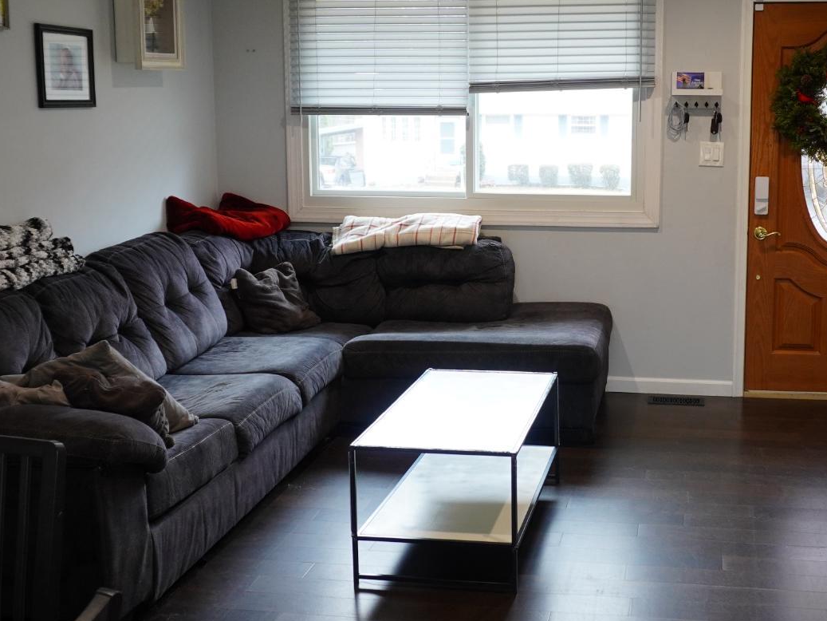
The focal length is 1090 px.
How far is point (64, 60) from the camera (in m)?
4.58
